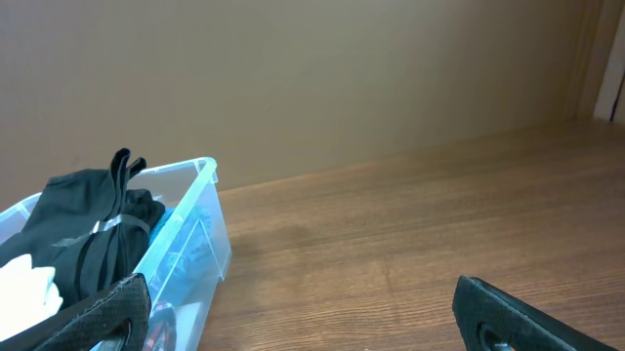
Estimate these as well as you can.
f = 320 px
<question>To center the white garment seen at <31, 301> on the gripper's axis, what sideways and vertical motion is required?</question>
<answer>Left by 21 centimetres, then down by 11 centimetres.</answer>
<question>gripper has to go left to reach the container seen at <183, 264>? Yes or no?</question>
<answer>Yes.</answer>
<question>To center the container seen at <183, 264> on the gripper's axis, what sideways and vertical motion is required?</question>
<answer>Left by 12 centimetres, then down by 13 centimetres.</answer>
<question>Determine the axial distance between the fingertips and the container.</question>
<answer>Approx. 17 centimetres.</answer>
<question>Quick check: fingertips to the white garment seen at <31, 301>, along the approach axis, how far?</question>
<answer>Approx. 10 centimetres.</answer>
